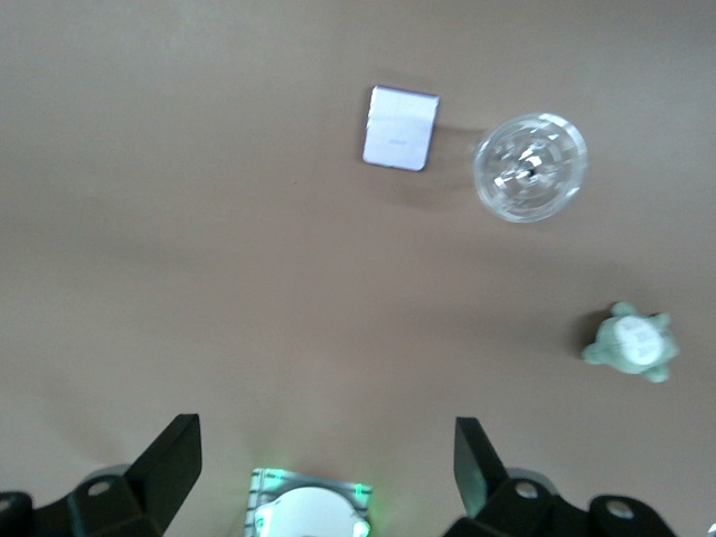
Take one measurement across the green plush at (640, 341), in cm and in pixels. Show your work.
Physical size ≈ 10.4 cm
Opposite edges: (599, 329), (677, 353)
Size in the image = √((677 - 599)² + (353 - 329)²) = 82 px
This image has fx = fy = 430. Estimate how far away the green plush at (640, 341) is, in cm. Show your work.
Distance = focal length · physical size / size in the image = 430 · 10.4 / 82 = 54.5 cm
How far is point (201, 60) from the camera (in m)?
0.501
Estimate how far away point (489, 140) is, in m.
0.390
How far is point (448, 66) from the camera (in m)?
0.497
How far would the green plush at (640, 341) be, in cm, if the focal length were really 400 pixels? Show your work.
Distance = focal length · physical size / size in the image = 400 · 10.4 / 82 = 50.7 cm
